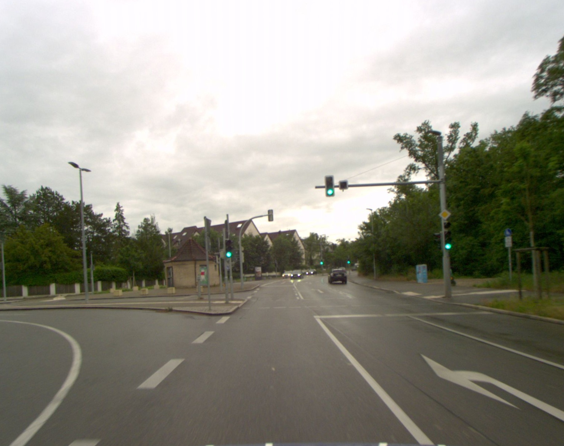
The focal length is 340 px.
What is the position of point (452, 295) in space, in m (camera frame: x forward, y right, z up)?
(16.36, 8.24, -3.54)

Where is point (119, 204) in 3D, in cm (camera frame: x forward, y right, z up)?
(5120, -2471, 257)

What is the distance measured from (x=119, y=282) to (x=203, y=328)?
41757 mm

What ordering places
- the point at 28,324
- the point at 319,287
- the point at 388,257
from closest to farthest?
the point at 28,324 → the point at 319,287 → the point at 388,257

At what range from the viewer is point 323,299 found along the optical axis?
60.0ft

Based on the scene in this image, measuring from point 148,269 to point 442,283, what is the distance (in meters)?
40.9

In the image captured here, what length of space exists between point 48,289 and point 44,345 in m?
38.7

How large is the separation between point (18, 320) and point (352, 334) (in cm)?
1333

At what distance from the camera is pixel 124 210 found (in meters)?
51.1

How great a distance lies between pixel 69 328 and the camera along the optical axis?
10395 mm

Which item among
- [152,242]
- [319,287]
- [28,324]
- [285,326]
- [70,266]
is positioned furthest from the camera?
[152,242]

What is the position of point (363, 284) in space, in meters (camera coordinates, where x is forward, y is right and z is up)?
(31.38, 7.53, -5.85)

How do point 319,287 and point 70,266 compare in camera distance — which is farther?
point 70,266

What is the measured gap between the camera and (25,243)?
4104 centimetres

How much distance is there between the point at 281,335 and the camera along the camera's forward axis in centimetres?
843

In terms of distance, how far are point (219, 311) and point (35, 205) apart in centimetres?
5098

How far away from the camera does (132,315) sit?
13621 mm

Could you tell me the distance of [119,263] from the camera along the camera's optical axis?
139 feet

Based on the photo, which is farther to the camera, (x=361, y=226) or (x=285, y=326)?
(x=361, y=226)

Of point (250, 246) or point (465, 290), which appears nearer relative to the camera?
point (465, 290)

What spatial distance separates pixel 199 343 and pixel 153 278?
159 ft

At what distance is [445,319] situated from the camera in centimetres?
1062

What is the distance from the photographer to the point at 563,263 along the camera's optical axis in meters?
23.8
